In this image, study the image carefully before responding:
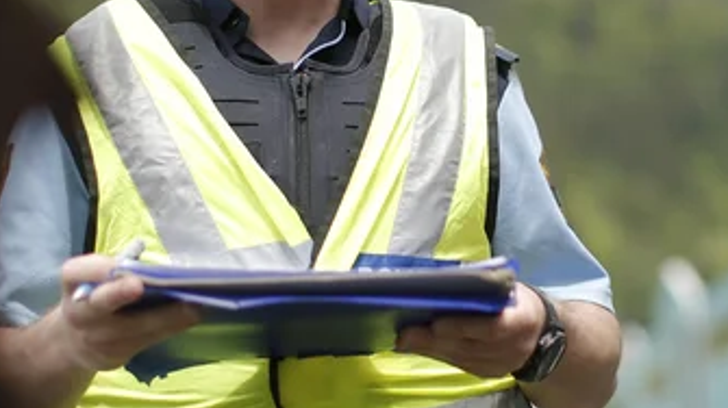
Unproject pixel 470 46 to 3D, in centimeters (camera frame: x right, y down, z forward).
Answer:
(12, -18, 238)

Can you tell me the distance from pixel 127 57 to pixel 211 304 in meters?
0.52

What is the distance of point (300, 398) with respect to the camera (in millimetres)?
2208

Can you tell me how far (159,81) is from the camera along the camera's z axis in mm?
2272

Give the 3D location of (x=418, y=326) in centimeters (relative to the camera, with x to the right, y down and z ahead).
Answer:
(5, 12, 199)

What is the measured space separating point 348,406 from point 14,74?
1469 millimetres

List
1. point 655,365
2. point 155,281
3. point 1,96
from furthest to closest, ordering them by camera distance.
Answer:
point 655,365 → point 155,281 → point 1,96

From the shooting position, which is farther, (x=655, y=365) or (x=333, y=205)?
(x=655, y=365)

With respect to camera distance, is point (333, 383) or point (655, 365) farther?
point (655, 365)

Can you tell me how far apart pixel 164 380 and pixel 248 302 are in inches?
17.8

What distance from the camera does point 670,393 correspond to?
25.6 metres

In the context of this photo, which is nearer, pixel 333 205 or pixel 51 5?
pixel 51 5

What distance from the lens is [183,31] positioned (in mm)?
2352

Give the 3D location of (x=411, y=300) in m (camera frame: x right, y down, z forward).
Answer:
(0.04, 0.09, 1.86)

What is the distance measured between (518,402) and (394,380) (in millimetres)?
171

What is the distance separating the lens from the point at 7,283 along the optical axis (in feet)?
7.09

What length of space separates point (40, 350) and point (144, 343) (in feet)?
0.31

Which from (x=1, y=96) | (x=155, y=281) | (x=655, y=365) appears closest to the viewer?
(x=1, y=96)

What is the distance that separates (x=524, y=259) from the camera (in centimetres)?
239

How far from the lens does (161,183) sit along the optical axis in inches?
87.1

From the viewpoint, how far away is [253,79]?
2325 millimetres

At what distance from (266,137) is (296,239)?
0.13 meters

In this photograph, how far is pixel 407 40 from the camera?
2404 mm
